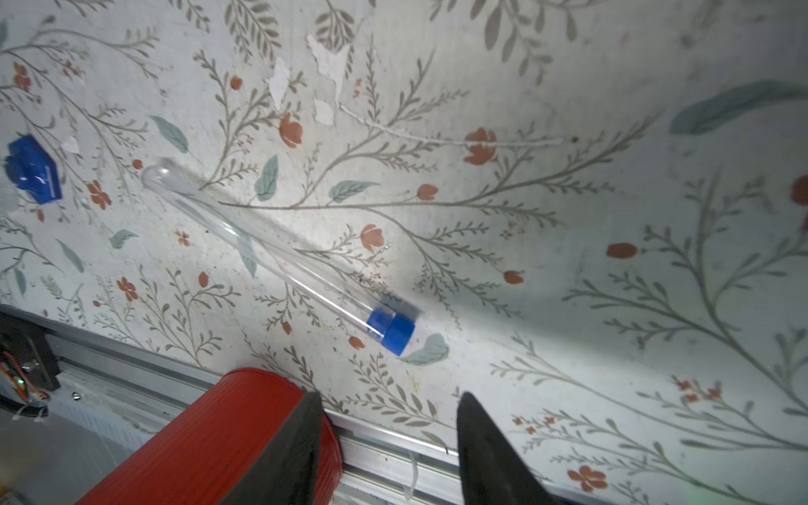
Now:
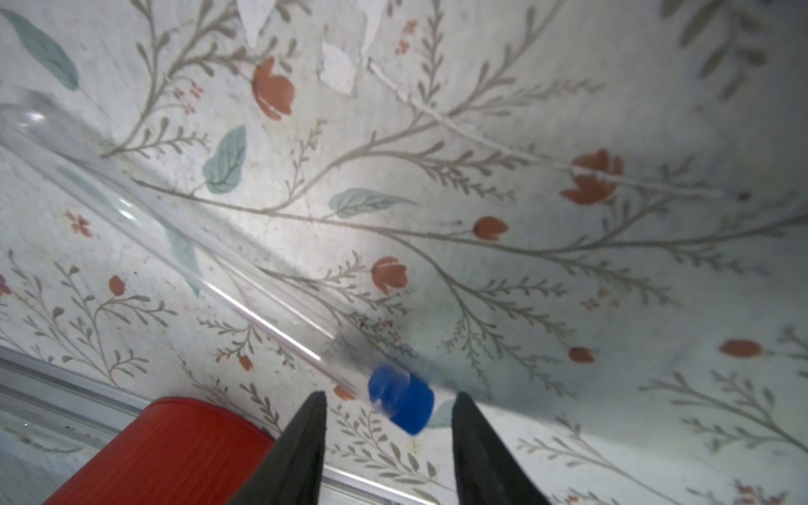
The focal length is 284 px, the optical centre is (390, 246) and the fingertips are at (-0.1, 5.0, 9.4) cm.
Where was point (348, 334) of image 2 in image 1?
[352, 289]
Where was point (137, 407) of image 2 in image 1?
[214, 383]
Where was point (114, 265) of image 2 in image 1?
[202, 264]
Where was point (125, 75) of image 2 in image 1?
[212, 138]
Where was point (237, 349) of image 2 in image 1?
[280, 317]
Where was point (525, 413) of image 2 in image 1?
[488, 337]
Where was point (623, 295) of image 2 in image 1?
[525, 223]
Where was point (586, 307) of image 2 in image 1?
[504, 238]
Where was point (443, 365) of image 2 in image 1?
[420, 303]
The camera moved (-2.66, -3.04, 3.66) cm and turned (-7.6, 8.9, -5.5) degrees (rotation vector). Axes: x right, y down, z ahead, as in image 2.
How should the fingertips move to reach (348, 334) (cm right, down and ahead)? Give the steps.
Match in image 1: (352, 289)
Lens distortion: small
Without the rotation = (352, 289) rotated by (7.6, -8.9, 5.5) degrees = (304, 246)
Parallax in y = 246 − 334 = -88 px
Pixels from centre = 246 − 246 = 0 px
Depth = (focal length × move down − pixels from centre × move ahead) / parallax = (284 × (-3.04) − 0 × 3.66) / (-88) = (-863.36 − 0) / (-88) = -863.36 / (-88) = 9.8 cm
Right of the camera = (x − centre x) × depth / focal length = (348 − 390) × 9.8 / 284 = -1.4 cm
Down from the camera = (y − centre y) × depth / focal length = (334 − 246) × 9.8 / 284 = 3.0 cm
From the fingertips = (right, down, depth) − fingertips = (-1.4, 3.0, 9.8) − (-0.1, 5.0, 9.4) = (-1.3, -2.0, 0.4) cm
Between the fingers? maybe
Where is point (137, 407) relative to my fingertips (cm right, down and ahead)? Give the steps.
Match in image 1: (214, 383)
Lens distortion: small
Without the rotation = (214, 383) rotated by (7.6, -8.9, 5.5) degrees = (146, 332)
Parallax in y = 332 − 407 = -75 px
Pixels from centre = 332 − 246 = 86 px
Depth = (focal length × move down − pixels from centre × move ahead) / parallax = (284 × (-3.04) − 86 × 3.66) / (-75) = (-863.36 − 314.76) / (-75) = -1178.12 / (-75) = 15.7 cm
Right of the camera ≈ -14.0 cm
Down from the camera ≈ 8.4 cm
From the fingertips = (right, down, depth) − fingertips = (-14.0, 8.4, 15.7) − (-0.1, 5.0, 9.4) = (-13.9, 3.4, 6.3) cm
Between the fingers? no
